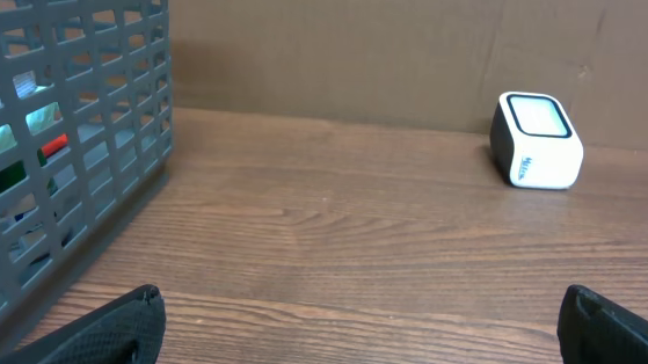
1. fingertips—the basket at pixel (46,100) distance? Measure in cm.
24.7 cm
